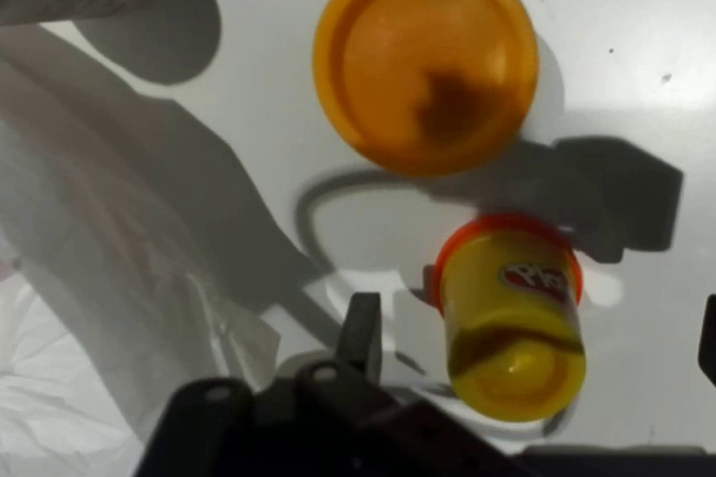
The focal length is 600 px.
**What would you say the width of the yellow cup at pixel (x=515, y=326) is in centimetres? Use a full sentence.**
The true width of the yellow cup at pixel (x=515, y=326) is 3.8 cm.

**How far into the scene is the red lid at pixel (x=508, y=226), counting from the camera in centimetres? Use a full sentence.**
The red lid at pixel (x=508, y=226) lies at roughly 20.3 cm from the camera.

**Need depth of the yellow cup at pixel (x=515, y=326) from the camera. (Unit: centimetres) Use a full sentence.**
In camera coordinates, the yellow cup at pixel (x=515, y=326) has a depth of 16.2 cm.

